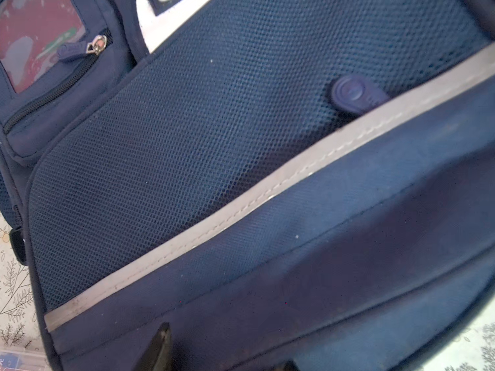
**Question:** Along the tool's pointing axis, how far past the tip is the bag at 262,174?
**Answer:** 2.7 cm.

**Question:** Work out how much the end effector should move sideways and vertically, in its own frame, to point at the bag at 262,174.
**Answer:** Right 2.0 cm; up 5.8 cm.

